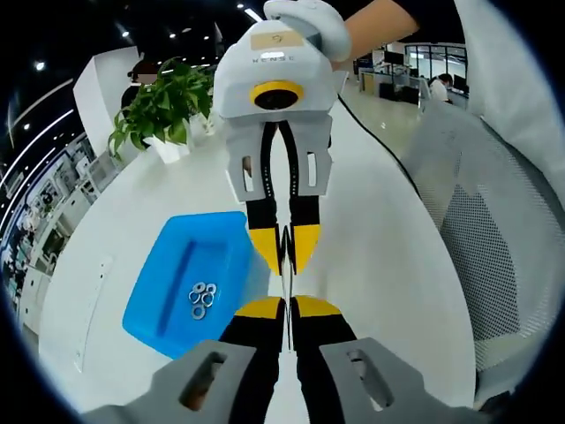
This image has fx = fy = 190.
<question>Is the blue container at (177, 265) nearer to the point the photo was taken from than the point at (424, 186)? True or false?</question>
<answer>true</answer>
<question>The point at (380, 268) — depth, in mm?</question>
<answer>Approximately 181mm.</answer>
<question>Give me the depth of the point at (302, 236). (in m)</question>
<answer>Looks like 0.141m.</answer>
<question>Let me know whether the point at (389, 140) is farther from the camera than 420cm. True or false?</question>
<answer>false</answer>
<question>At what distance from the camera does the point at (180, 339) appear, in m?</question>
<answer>Somewhere near 0.145m.</answer>
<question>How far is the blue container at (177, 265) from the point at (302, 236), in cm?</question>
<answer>I get 18.7cm.</answer>
